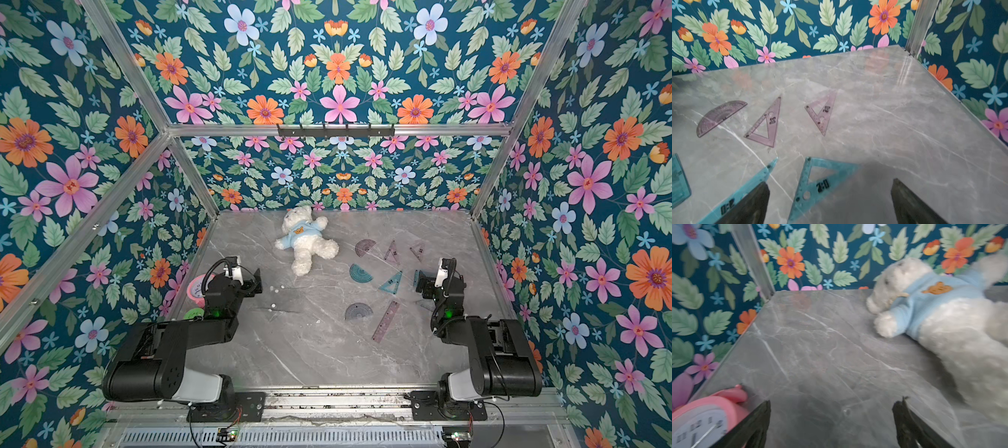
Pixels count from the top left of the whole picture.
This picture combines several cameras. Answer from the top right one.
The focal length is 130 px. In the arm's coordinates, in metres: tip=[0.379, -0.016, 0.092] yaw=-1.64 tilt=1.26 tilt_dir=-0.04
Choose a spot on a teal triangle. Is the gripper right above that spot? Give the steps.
Teal triangle: at (815, 182)
Where the gripper would land: (835, 214)
Gap right in the picture ~ -0.024 m
Gap up in the picture ~ 0.033 m
Picture right, in the arm's axes = (cos(yaw), sin(yaw)) = (cos(-1.64), sin(-1.64)) = (-0.069, -0.998)
Picture up, in the arm's axes = (-sin(yaw), cos(yaw)) = (0.998, -0.069)
Move = gap right * picture right + gap up * picture up = -0.024 * (-0.069, -0.998) + 0.033 * (0.998, -0.069) = (0.035, 0.022) m
Goal = tip + move = (0.379, -0.016) + (0.035, 0.022) = (0.414, 0.006) m
Distance to move = sqrt(0.035**2 + 0.022**2) = 0.041 m
Lined up (within 0.02 m)? 0.041 >= 0.02, so no
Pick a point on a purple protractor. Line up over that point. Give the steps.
Purple protractor: at (720, 116)
Where the gripper would land: (835, 214)
Gap right in the picture ~ -0.240 m
Gap up in the picture ~ 0.164 m
Picture right, in the arm's axes = (cos(yaw), sin(yaw)) = (cos(-1.64), sin(-1.64)) = (-0.069, -0.998)
Picture up, in the arm's axes = (-sin(yaw), cos(yaw)) = (0.998, -0.069)
Move = gap right * picture right + gap up * picture up = -0.240 * (-0.069, -0.998) + 0.164 * (0.998, -0.069) = (0.180, 0.228) m
Goal = tip + move = (0.379, -0.016) + (0.180, 0.228) = (0.559, 0.212) m
Distance to move = sqrt(0.180**2 + 0.228**2) = 0.290 m
Lined up before the move (within 0.02 m)? 0.290 >= 0.02, so no
